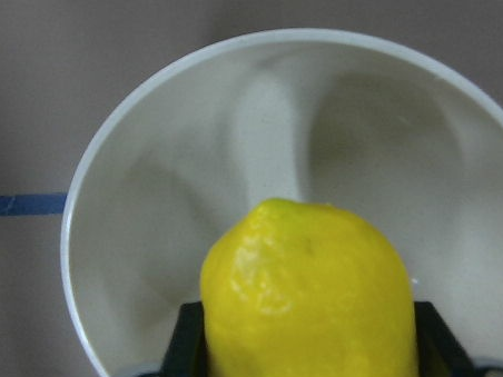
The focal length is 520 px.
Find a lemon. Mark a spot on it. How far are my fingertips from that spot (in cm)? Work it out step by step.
Where the fingertips would meet: at (306, 328), depth ≈ 16.0 cm
Lemon: at (308, 306), depth ≈ 12.6 cm
Ahead = object depth − fingertip depth = 12.6 − 16.0 = -3.4 cm
Right of the fingertips ≈ -0.2 cm
Down from the fingertips ≈ -1.8 cm
Total distance = √(ahead² + right² + down²) = √((-3.4)² + (-0.2)² + (-1.8)²) = 3.9 cm
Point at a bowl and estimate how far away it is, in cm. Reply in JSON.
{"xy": [348, 120], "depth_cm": 21.3}
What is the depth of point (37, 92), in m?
0.226
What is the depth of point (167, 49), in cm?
21.5
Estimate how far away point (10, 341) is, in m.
0.261
